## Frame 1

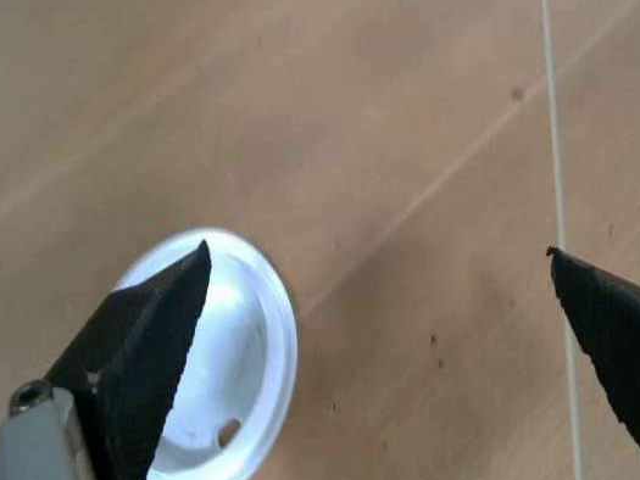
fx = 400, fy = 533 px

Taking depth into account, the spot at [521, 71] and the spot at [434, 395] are 0.161 meters apart.
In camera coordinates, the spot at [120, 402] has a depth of 0.076 meters.
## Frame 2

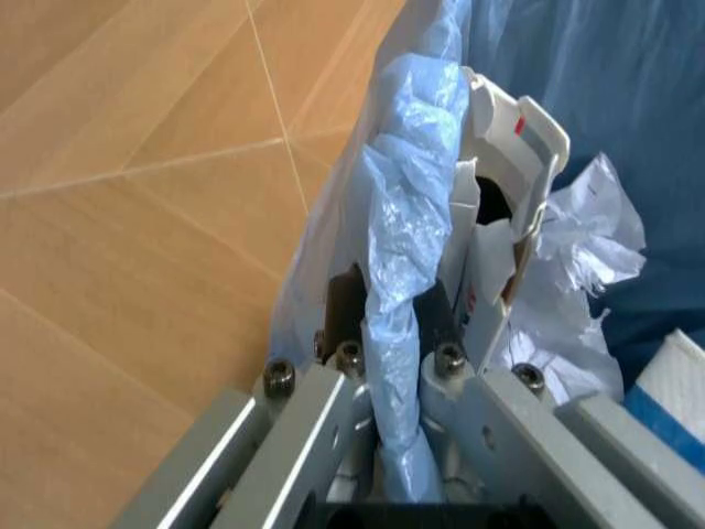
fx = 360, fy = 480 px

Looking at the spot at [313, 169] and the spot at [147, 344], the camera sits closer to the spot at [147, 344].
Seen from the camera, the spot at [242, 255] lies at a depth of 0.411 meters.
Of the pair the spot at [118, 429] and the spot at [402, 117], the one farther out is the spot at [118, 429].
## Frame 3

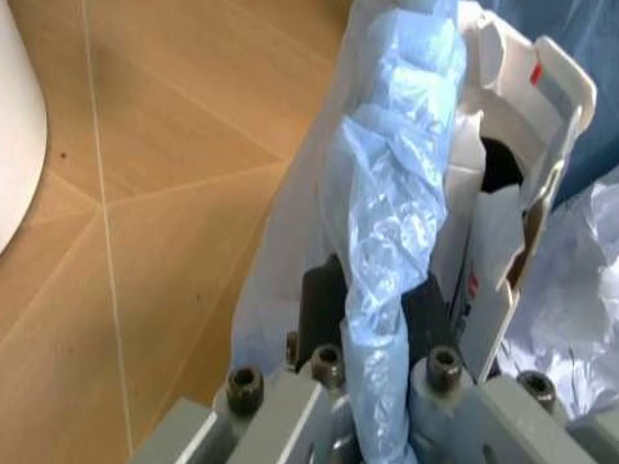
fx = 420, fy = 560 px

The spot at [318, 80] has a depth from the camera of 0.567 meters.
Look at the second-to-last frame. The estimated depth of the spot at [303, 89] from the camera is 0.527 meters.
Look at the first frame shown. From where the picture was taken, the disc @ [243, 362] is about 0.193 meters away.
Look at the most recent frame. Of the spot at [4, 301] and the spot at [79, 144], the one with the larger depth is the spot at [79, 144].
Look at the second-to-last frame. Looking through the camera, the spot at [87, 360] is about 0.337 meters away.
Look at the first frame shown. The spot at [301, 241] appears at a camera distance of 0.216 meters.
